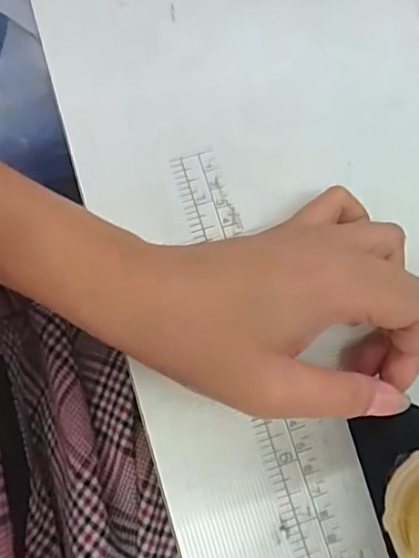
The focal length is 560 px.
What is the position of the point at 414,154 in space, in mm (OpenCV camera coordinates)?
(105, -64, 276)

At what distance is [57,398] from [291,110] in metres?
0.200

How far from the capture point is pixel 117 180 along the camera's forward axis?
0.272 meters

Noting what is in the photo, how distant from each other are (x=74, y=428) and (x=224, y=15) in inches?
9.28

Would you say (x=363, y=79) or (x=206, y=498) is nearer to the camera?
(x=206, y=498)

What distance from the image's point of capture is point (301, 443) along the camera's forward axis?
0.254 m

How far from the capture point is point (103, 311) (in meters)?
0.211

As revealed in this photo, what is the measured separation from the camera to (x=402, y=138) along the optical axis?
0.278 m

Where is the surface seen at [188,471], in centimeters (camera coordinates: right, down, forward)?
(-0.9, 8.5, 25.3)

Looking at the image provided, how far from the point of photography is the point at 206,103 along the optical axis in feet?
0.930

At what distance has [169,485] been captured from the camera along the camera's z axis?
0.830 ft

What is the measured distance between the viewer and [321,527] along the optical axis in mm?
249

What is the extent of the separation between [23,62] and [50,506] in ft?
1.094

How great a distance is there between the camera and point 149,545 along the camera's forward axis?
1.034ft

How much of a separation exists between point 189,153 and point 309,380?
130 mm

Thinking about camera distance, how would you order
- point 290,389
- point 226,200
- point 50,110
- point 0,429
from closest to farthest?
1. point 290,389
2. point 226,200
3. point 0,429
4. point 50,110

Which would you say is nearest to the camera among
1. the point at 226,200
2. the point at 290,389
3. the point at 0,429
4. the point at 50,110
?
the point at 290,389

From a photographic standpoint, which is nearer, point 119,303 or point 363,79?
point 119,303

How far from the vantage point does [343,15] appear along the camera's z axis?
286 millimetres

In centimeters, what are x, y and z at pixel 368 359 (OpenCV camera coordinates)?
(7.1, 3.5, 24.6)

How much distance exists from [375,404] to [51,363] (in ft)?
0.596

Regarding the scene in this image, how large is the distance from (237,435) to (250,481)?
0.020 metres

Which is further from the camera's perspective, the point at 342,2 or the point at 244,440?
the point at 342,2
